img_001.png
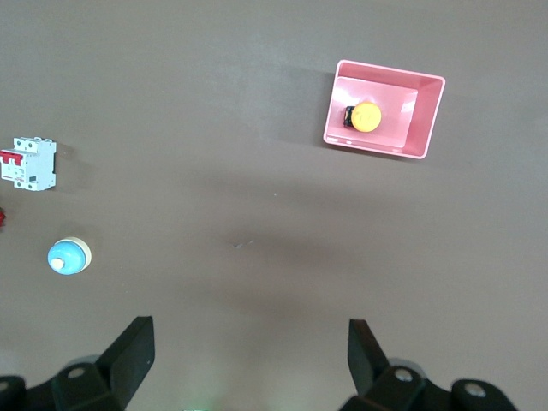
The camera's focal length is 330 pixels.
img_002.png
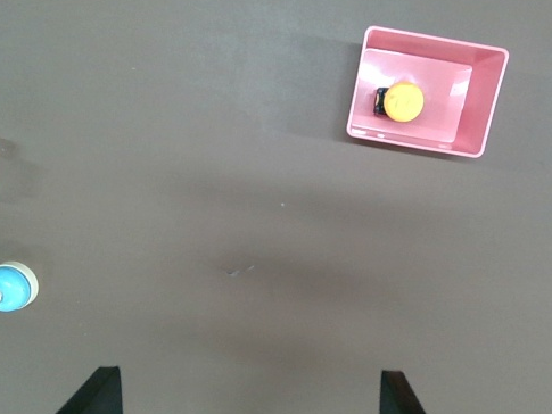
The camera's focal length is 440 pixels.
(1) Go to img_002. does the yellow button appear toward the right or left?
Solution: right
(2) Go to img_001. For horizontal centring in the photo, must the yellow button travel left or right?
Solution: left
